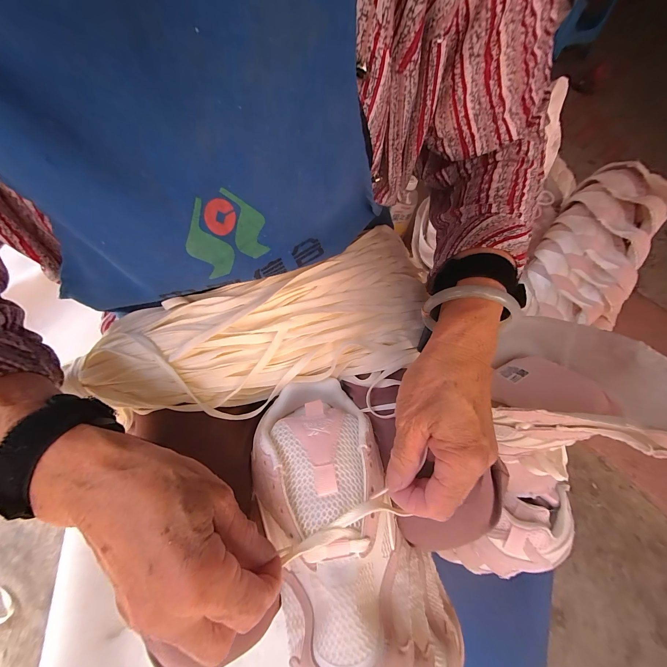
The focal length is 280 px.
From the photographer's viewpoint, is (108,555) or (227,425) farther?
(227,425)

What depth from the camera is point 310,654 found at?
6.68 inches

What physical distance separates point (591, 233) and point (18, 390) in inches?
30.57

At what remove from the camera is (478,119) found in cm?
21.2

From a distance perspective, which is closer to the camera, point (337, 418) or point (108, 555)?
point (108, 555)

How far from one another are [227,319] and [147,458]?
0.434ft

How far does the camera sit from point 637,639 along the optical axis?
0.52m

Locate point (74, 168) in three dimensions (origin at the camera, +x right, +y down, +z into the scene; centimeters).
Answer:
(-13.7, -8.8, 14.9)

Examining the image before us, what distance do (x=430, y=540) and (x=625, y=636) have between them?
66.6cm

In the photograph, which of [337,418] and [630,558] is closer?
[337,418]

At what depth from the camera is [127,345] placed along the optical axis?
240 mm

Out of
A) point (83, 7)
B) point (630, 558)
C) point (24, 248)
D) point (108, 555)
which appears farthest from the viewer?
point (630, 558)

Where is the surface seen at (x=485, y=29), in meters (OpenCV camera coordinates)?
(0.091, -0.182, 0.168)

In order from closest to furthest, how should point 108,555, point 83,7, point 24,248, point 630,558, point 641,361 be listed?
point 83,7
point 108,555
point 24,248
point 641,361
point 630,558

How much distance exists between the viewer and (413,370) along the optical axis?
194 millimetres

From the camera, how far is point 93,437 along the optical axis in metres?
0.15

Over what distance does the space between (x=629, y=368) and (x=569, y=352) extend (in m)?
0.06

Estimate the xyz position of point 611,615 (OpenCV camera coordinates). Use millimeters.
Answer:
(532, 539, 536)

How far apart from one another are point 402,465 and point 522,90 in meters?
0.28

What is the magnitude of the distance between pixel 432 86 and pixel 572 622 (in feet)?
2.87

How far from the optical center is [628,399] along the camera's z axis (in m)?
0.24

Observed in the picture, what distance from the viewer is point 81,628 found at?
48.3cm

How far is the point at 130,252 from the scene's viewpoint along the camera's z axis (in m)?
0.20
